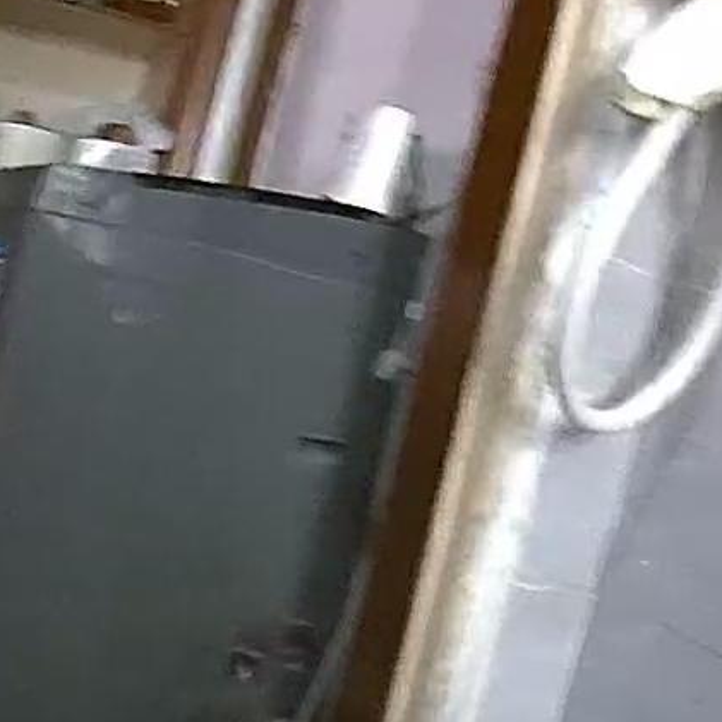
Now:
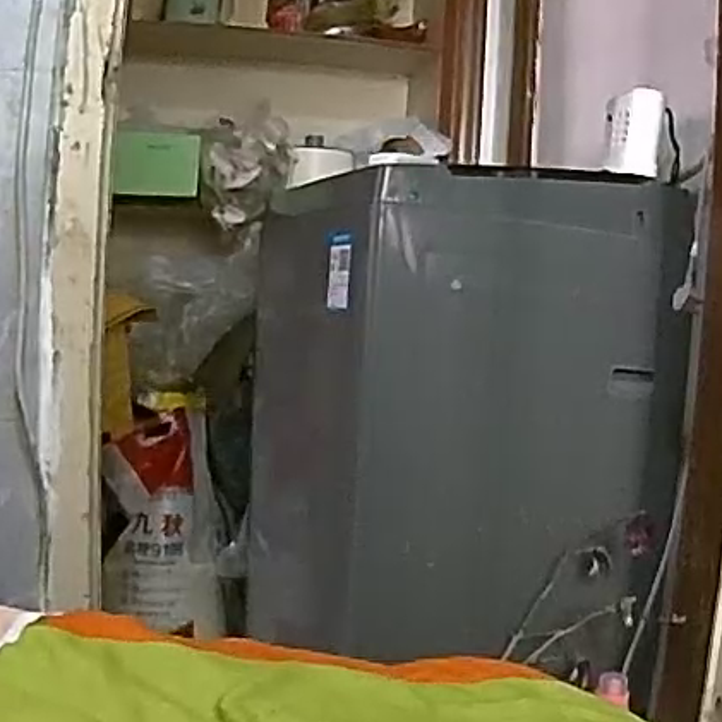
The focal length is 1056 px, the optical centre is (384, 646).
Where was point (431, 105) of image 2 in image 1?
[162, 93]
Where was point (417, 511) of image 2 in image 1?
[40, 590]
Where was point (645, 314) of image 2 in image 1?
[344, 376]
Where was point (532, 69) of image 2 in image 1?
[280, 69]
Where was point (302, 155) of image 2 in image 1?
[5, 132]
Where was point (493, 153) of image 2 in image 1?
[215, 159]
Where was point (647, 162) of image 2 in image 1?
[378, 194]
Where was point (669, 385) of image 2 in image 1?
[359, 464]
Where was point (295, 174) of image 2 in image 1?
out of view
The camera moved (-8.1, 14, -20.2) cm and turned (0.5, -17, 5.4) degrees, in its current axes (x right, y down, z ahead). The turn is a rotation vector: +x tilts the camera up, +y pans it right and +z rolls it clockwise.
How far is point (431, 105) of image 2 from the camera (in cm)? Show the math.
Same point in image 1: (162, 93)
Lens distortion: too large to triangulate
Depth ≈ 205.3 cm
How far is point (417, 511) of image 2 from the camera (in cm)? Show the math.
Same point in image 1: (40, 590)
Lens distortion: too large to triangulate
Depth ≈ 133.7 cm
